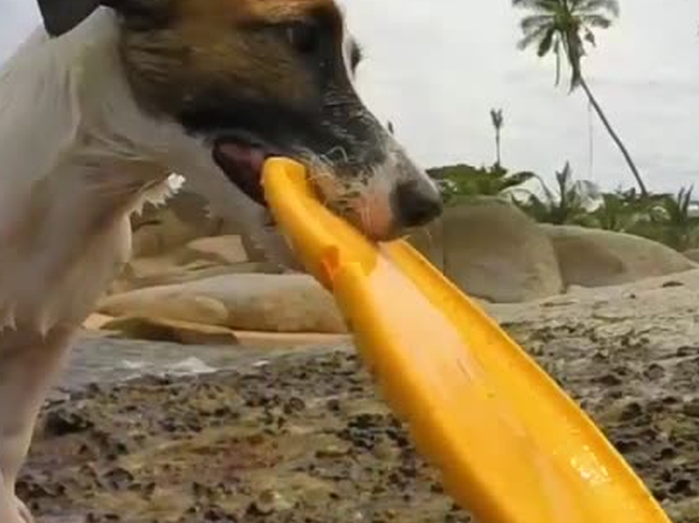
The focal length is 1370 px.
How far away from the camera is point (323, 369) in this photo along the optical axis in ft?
24.1

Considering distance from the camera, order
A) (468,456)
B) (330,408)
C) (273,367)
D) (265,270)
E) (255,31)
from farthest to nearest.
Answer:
(265,270), (273,367), (330,408), (255,31), (468,456)

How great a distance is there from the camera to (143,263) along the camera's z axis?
26.3m

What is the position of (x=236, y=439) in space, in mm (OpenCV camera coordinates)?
(-428, 668, 5185)

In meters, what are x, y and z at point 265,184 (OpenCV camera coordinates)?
(-0.18, -0.16, 2.88)

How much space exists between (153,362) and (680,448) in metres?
7.84

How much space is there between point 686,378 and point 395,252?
247 centimetres

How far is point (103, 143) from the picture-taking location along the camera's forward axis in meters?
3.24

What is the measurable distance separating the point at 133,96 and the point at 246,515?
1.43m

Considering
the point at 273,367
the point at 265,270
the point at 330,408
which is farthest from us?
the point at 265,270

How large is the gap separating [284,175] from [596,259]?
21818 millimetres

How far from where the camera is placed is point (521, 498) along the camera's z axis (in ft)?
8.55

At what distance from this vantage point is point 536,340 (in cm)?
719

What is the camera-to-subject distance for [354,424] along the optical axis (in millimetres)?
5131

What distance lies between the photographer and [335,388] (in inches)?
249

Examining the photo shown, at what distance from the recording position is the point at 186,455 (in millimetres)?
5075

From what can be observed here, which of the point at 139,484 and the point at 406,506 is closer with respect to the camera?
the point at 406,506

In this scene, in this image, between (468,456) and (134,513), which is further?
(134,513)

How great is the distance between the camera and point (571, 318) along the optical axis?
8137mm

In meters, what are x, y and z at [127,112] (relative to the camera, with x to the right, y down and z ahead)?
(-0.52, -0.35, 3.19)

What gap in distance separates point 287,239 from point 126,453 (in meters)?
2.67

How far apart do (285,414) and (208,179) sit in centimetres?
260

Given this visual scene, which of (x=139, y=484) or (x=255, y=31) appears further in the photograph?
(x=139, y=484)
